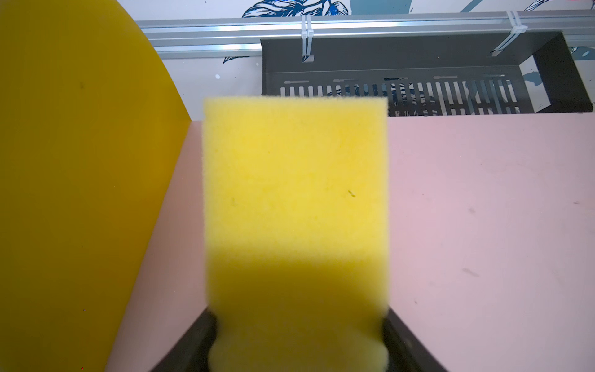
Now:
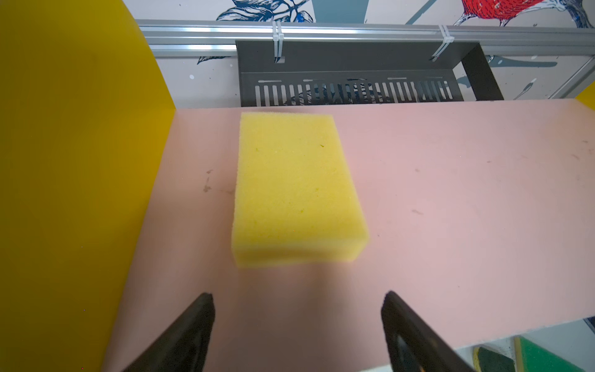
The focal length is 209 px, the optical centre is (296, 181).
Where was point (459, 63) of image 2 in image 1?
[530, 58]
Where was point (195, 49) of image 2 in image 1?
[216, 50]
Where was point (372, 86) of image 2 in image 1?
[413, 86]
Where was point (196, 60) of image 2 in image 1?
[221, 60]
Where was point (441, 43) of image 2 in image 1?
[508, 34]
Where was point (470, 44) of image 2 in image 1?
[549, 34]
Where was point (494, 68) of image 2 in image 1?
[577, 62]
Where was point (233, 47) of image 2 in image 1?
[258, 46]
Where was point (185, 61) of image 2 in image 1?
[209, 61]
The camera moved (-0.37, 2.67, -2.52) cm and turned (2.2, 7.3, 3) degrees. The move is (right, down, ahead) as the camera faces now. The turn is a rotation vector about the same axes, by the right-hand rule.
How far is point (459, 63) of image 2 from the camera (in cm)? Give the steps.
Match in image 1: (530, 58)
Lens distortion: small, but non-square pixels can throw off triangulation
Estimated depth ≈ 38.7 cm
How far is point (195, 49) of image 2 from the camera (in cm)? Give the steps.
Match in image 1: (216, 50)
Lens distortion: small, but non-square pixels can throw off triangulation
Estimated depth ≈ 30.4 cm
